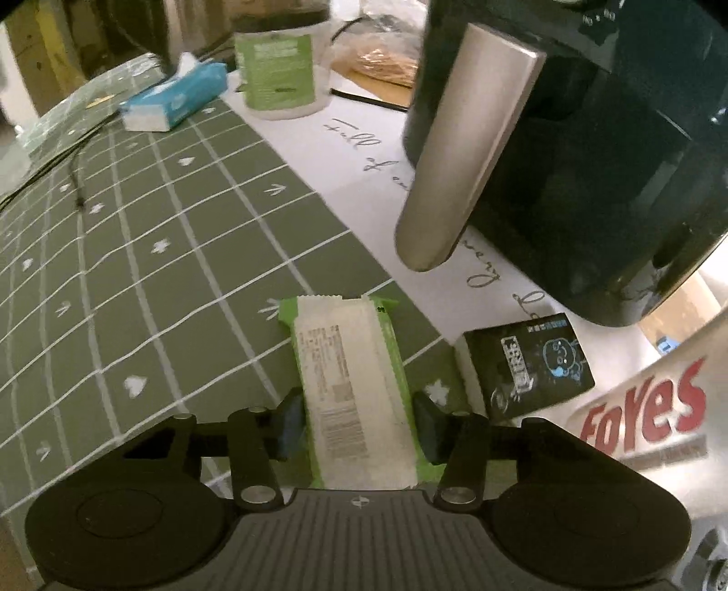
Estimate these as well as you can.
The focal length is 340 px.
Relative to the camera, the surface at [411, 119] sits at a depth of 23 cm.
The surface at [563, 299] has a depth from the camera of 18 cm.
The scene depth at the surface at [297, 43] is 22 cm.
The surface at [253, 300] is more remote from the camera than the surface at [286, 409] by 8 cm.
When the surface at [315, 85] and the surface at [585, 162] are compared by camera distance, the farther is the surface at [315, 85].
Going straight from the surface at [253, 300] to the surface at [315, 85] covers 23 cm.
